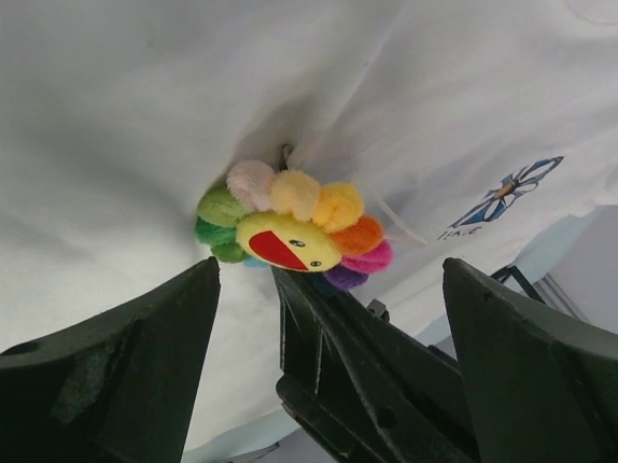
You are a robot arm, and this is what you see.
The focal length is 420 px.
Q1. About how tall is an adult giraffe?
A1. Around 4.5 to 5.5 metres

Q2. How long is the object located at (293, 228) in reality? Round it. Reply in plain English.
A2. Estimated 7 cm.

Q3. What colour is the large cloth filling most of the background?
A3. The cloth is white.

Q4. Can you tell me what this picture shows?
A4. A plush flower with a smiling face and rainbow-coloured petals sits by a dark gripper, in front of white fabric.

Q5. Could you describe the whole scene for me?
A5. A small, fuzzy toy flower with a smiling yellow face and multicoloured petals is near the middle, against slightly wrinkled white fabric. Dark gripper parts reach in from the bottom of the view. On the right, the fabric has a blue winged design with some lettering under it.

